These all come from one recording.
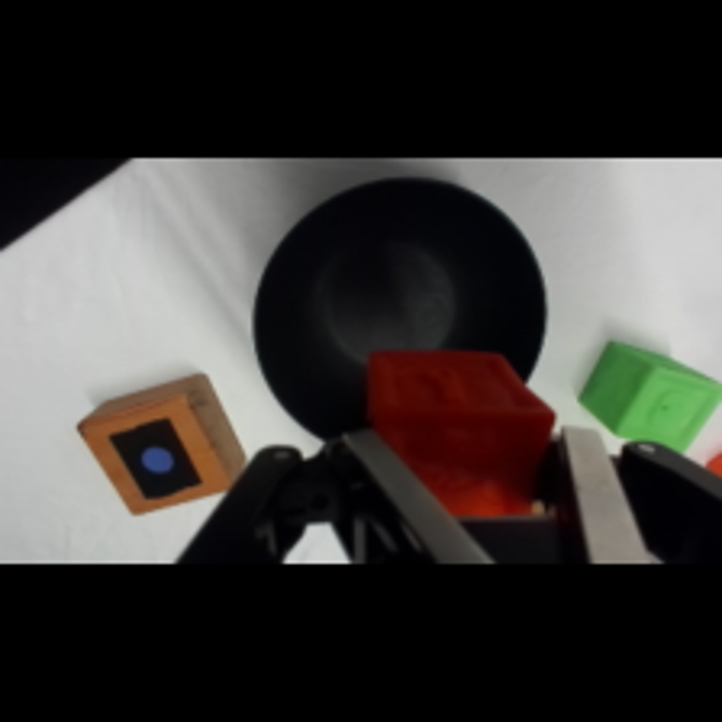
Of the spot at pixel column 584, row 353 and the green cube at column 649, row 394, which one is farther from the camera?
The spot at pixel column 584, row 353 is deeper.

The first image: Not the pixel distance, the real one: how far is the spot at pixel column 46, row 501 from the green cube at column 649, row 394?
I get 19.1 inches.

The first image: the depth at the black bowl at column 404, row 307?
11.2 inches or so.

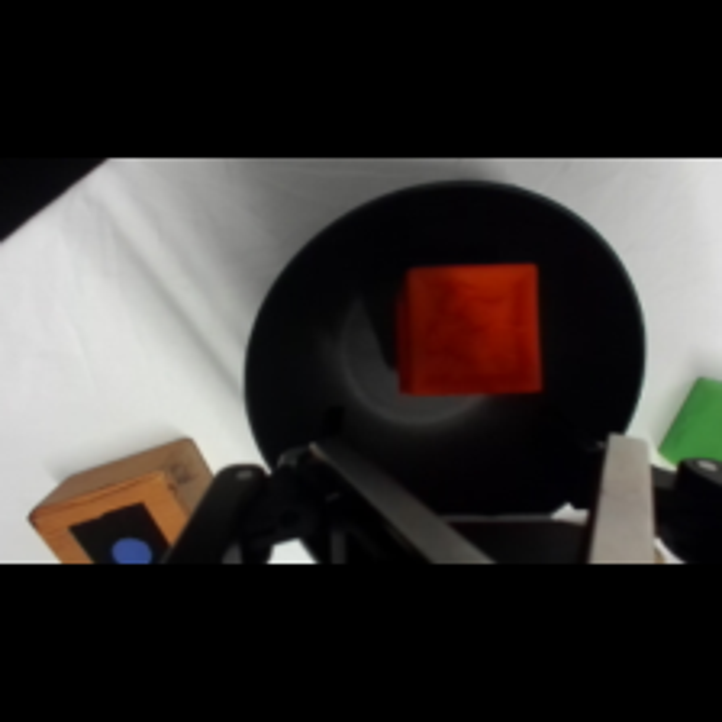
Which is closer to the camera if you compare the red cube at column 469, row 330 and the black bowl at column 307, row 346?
That's the red cube.

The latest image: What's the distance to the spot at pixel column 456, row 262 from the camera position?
8.1 inches.

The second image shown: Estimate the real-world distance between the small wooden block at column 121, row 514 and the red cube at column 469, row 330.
About 8.3 inches apart.

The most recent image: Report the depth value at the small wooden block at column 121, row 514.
Close to 8.5 inches.

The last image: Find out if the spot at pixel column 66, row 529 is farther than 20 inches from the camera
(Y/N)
N

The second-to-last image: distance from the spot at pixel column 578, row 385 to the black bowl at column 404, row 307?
About 6.1 inches, straight-line.

